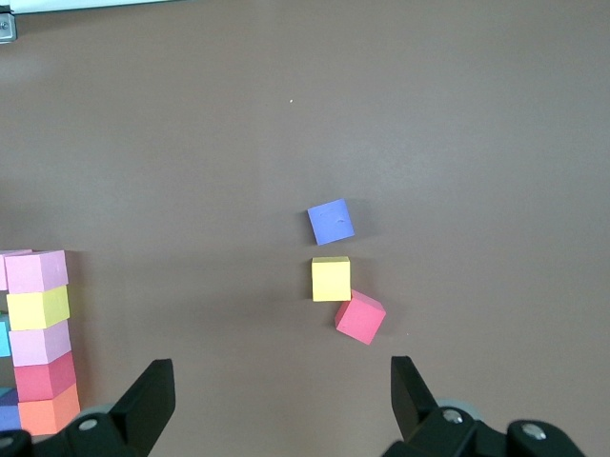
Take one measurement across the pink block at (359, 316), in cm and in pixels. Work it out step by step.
Actual size ≈ 6.7 cm
Edges: (350, 335), (369, 298)
Apparent size = sqrt((369 - 350)^2 + (335 - 298)^2) = 42 px
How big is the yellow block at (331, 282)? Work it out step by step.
Actual size ≈ 6.8 cm
Edges: (330, 257), (332, 300)
Apparent size = sqrt((332 - 330)^2 + (300 - 257)^2) = 43 px
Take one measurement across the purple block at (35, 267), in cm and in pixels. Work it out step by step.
Actual size ≈ 6.3 cm
Edges: (34, 253), (39, 291)
Apparent size = sqrt((39 - 34)^2 + (291 - 253)^2) = 38 px
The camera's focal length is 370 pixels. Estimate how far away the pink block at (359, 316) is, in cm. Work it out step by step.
Distance = focal length * actual size / apparent size = 370 * 6.7 / 42 = 59.0 cm
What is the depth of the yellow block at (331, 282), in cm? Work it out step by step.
Distance = focal length * actual size / apparent size = 370 * 6.8 / 43 = 58.5 cm
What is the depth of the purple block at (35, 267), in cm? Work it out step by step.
Distance = focal length * actual size / apparent size = 370 * 6.3 / 38 = 61.3 cm
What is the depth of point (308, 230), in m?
0.63
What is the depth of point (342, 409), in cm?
65.5
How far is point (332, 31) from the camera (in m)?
0.60
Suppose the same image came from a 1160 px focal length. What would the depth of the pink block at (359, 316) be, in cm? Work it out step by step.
Distance = focal length * actual size / apparent size = 1160 * 6.7 / 42 = 185.0 cm
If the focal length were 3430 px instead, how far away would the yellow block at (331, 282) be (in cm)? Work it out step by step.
Distance = focal length * actual size / apparent size = 3430 * 6.8 / 43 = 542.4 cm
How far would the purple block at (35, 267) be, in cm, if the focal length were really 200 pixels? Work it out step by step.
Distance = focal length * actual size / apparent size = 200 * 6.3 / 38 = 33.2 cm
